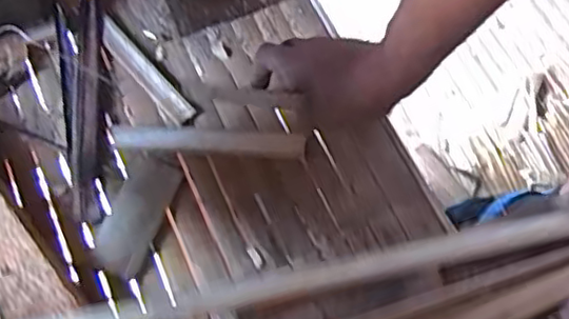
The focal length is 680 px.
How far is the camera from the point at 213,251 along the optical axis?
1.883 ft

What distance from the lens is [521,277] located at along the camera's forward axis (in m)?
0.417

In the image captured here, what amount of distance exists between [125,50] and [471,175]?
2.010ft

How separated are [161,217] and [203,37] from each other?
18.4cm

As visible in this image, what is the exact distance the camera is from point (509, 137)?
107.8cm

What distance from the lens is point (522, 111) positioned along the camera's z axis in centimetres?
109.1

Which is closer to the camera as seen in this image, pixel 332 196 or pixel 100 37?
pixel 332 196

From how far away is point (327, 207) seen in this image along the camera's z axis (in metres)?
0.583

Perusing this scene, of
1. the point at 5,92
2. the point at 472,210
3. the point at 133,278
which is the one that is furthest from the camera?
the point at 472,210

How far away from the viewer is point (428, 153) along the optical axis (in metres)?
1.077

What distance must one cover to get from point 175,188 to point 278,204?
9.1 centimetres

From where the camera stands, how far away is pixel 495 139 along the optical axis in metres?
1.078

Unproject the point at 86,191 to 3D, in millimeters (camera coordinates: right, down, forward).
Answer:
(-175, 28, 600)

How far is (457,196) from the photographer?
1.039 metres

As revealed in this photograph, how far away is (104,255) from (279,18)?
0.901ft

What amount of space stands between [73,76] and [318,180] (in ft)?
0.826

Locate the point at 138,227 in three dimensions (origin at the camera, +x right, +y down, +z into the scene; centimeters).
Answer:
(-12.4, 5.8, 57.6)

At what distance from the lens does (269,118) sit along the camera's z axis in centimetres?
60.7

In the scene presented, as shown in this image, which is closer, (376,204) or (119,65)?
(376,204)

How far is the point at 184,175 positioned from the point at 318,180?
0.387 ft

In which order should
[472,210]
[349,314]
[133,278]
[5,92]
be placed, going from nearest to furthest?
[349,314] < [133,278] < [5,92] < [472,210]

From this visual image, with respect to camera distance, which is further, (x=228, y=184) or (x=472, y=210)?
(x=472, y=210)

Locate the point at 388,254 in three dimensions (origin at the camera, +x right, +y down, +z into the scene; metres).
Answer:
(0.065, 0.059, 0.428)
